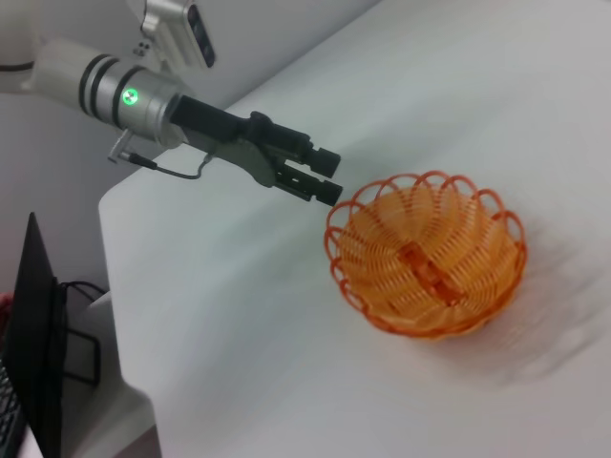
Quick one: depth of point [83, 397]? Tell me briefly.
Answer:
Looks like 1029 millimeters.
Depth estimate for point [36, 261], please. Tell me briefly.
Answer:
Approximately 1047 millimeters.
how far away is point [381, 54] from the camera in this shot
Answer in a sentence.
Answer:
That's 806 millimeters.
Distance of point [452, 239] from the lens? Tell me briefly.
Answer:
Estimated at 495 millimeters.
